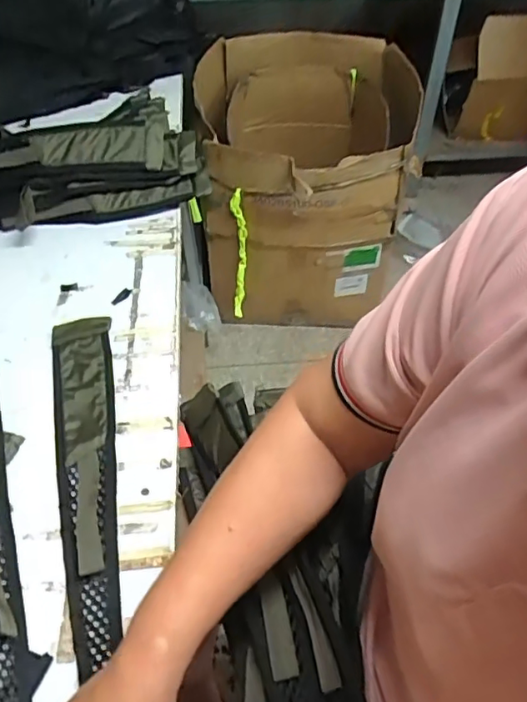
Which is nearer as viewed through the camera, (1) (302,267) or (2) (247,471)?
(2) (247,471)

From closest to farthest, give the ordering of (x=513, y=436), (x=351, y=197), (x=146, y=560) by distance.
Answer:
(x=513, y=436), (x=146, y=560), (x=351, y=197)

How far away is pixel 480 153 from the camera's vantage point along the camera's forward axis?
1.92m

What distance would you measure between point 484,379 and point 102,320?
0.47m

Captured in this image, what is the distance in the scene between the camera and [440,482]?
297mm

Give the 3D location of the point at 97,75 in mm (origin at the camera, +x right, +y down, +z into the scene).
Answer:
(-304, -503, 1017)

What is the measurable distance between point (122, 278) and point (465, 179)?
1833 millimetres

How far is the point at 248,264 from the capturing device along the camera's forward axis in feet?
4.59

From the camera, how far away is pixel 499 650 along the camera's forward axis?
0.26 metres

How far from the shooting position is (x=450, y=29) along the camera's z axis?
164.1 centimetres

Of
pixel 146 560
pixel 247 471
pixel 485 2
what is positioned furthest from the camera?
pixel 485 2

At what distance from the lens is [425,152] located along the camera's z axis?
6.283ft

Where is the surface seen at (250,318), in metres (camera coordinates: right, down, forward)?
(-0.036, -0.091, 1.571)

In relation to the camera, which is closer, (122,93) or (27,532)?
(27,532)

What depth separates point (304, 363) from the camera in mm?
1594

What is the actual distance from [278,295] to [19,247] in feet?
2.68

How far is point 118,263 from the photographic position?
0.74 metres

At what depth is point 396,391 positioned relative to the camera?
343mm

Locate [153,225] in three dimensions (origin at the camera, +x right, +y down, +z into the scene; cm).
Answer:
(-15.8, -17.9, 79.5)

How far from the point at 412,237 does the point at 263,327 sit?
0.57 metres

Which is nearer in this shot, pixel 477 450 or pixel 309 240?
pixel 477 450

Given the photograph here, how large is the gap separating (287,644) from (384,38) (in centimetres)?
166.5

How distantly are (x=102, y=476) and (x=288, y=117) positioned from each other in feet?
4.94
